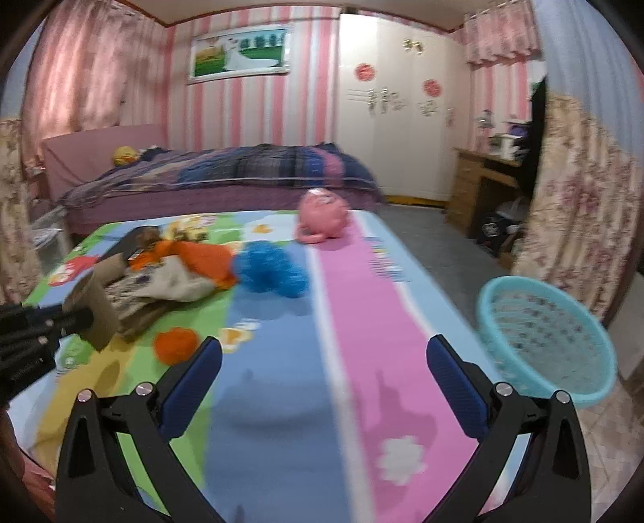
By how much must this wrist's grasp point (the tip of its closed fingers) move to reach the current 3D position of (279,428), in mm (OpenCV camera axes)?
(-32, 81, 17)

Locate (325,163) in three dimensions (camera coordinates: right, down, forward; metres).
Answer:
(0.014, -0.482, 1.124)

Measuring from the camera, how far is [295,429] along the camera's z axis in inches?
5.77

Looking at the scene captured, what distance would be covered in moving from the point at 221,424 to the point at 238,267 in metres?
0.180

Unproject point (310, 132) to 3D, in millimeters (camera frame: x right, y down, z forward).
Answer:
(-145, -1600, 2718)

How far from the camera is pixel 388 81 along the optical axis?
1.949m

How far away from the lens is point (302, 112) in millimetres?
2585

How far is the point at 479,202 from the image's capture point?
1685 mm

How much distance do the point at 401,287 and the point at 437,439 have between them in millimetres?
198

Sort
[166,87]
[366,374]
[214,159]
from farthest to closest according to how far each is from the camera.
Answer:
[166,87] > [214,159] > [366,374]

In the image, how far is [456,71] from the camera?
6.081 ft

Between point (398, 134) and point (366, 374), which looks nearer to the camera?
point (366, 374)

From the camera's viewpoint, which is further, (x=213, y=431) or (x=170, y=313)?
(x=170, y=313)

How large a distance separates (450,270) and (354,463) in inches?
56.78

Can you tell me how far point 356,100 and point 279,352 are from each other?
2.526 m

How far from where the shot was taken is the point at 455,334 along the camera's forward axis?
0.231 metres

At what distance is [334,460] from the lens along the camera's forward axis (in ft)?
0.418

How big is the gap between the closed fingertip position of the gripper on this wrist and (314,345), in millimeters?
100

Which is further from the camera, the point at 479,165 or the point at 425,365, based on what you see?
the point at 479,165

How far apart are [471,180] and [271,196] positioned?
1636mm

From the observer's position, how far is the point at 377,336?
0.760 feet

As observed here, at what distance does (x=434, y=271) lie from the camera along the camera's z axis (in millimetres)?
1336

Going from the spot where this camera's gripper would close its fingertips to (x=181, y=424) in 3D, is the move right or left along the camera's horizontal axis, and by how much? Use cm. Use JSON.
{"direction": "left", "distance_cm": 5.1}

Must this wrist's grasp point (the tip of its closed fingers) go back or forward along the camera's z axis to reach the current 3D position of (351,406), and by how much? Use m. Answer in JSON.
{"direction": "forward", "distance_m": 0.036}

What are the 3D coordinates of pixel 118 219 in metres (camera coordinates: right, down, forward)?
(-1.193, -0.260, 1.063)

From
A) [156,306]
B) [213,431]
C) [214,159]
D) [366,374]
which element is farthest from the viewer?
[214,159]

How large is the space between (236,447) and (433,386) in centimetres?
16.2
